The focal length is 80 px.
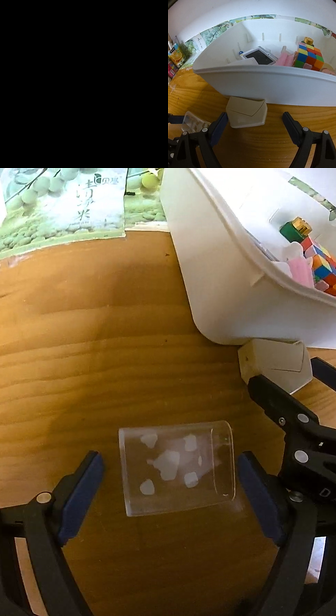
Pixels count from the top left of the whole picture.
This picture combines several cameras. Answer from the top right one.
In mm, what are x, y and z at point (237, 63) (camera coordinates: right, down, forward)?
(-23, -32, 121)

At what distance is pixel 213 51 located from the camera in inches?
4.66

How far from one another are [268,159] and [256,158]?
0.019 metres

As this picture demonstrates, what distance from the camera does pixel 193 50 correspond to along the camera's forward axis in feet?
1.075

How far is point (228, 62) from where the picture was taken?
16.6cm

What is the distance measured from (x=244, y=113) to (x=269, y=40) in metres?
0.257

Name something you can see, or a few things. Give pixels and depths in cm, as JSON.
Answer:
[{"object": "white bin", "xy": [275, 89], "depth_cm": 8.1}]

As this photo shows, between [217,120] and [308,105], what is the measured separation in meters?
0.148

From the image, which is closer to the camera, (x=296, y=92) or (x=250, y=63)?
(x=296, y=92)

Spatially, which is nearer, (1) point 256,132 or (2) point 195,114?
(1) point 256,132

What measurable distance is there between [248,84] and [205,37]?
34.7 centimetres

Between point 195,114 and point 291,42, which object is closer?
point 195,114

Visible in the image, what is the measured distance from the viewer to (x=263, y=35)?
24.3 cm

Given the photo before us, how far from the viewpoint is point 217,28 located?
230 mm

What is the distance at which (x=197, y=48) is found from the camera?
0.318 meters

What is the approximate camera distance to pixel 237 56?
0.210m

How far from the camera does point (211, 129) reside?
0.068 metres

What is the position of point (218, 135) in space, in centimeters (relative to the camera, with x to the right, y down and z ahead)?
(-4.0, 5.8, 7.1)
